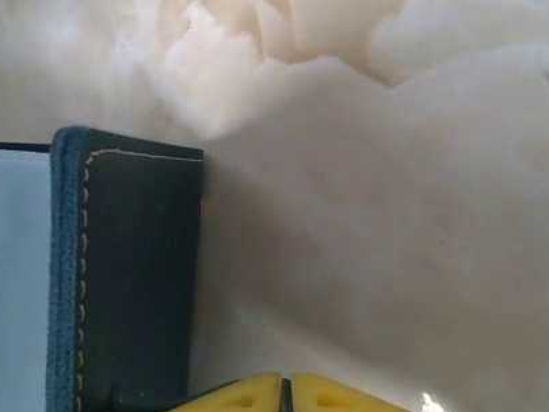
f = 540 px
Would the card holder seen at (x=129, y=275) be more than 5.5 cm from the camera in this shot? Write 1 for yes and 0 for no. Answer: 1
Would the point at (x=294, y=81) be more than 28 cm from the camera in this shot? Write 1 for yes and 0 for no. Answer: 0
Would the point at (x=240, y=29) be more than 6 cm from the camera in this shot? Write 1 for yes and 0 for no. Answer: 1
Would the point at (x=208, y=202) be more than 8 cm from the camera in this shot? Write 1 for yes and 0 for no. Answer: 1
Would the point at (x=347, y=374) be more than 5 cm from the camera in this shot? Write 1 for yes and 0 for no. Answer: 1
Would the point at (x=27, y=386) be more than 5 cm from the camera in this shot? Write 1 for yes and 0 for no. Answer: 1
